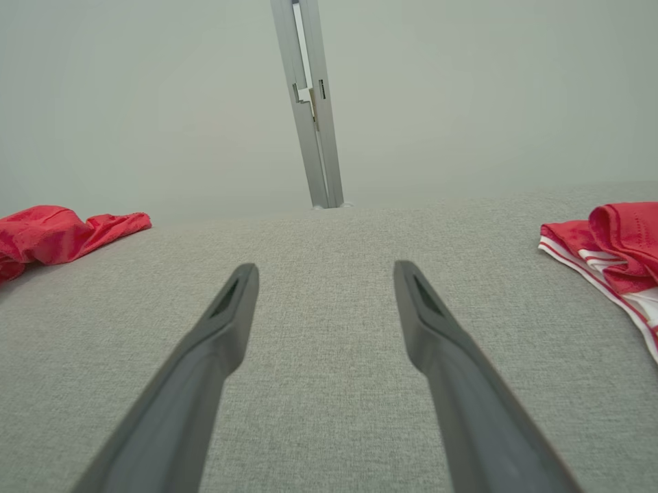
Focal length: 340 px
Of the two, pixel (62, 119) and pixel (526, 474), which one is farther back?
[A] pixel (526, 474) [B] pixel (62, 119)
B
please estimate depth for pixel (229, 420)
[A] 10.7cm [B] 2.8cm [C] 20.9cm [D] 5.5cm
C
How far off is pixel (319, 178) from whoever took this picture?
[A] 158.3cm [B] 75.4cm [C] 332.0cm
B
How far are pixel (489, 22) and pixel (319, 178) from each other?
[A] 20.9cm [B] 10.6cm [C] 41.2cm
C
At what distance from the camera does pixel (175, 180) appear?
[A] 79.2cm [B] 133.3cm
A
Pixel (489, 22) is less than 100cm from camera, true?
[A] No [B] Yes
B
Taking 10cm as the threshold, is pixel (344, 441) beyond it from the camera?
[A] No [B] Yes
B
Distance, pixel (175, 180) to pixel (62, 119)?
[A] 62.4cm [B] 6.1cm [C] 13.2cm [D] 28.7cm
D
